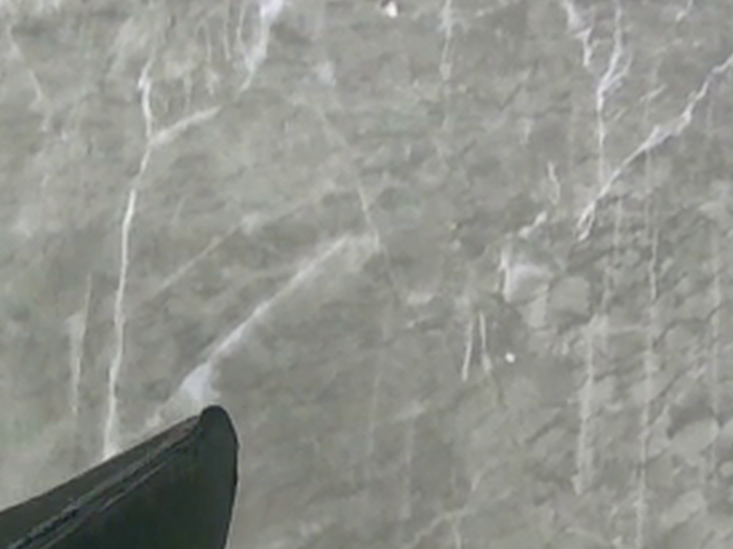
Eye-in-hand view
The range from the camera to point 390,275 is 0.408 metres.
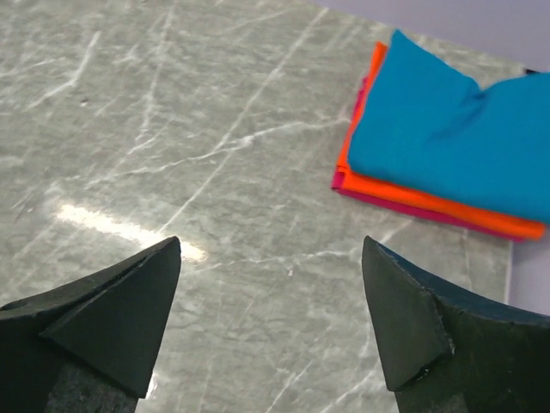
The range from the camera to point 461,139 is 0.381 metres.
